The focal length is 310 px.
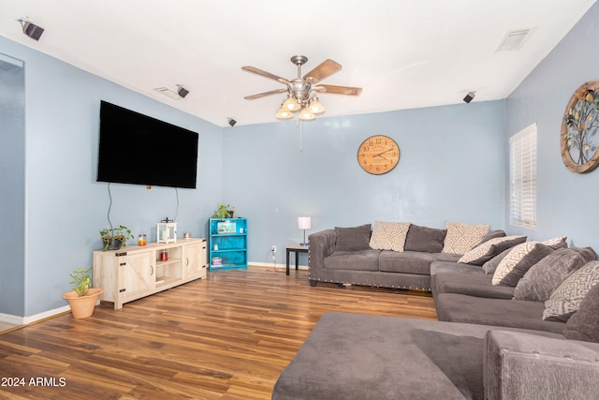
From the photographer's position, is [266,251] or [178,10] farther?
[266,251]

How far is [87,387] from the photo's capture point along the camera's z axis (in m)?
1.97

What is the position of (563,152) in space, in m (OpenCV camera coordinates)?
(2.42, -0.44, 2.81)

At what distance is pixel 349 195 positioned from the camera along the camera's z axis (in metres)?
5.34

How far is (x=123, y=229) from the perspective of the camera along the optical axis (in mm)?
4051

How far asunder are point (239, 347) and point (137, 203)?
8.99 feet

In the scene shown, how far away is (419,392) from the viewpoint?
1.11m

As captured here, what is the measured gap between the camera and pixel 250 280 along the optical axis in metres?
4.79

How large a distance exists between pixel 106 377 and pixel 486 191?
200 inches

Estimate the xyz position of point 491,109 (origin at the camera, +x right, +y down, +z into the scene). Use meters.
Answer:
(2.92, -1.38, 4.66)

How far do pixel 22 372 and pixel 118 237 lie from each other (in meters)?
1.76

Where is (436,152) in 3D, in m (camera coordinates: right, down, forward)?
(2.19, -0.76, 4.92)

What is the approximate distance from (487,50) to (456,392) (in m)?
3.29

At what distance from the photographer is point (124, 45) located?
3074mm

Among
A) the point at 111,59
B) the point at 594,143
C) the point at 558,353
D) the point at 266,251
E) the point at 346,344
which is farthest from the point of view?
the point at 266,251

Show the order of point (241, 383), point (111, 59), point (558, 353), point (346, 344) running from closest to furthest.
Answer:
point (558, 353) → point (346, 344) → point (241, 383) → point (111, 59)

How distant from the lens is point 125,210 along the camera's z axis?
4105 millimetres

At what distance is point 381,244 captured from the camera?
4707 millimetres

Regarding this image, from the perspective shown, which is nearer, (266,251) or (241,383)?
(241,383)

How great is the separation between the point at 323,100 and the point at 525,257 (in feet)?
10.7

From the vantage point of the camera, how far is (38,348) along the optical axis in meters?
2.49

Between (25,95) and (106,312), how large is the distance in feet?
7.73

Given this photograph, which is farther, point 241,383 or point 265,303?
point 265,303
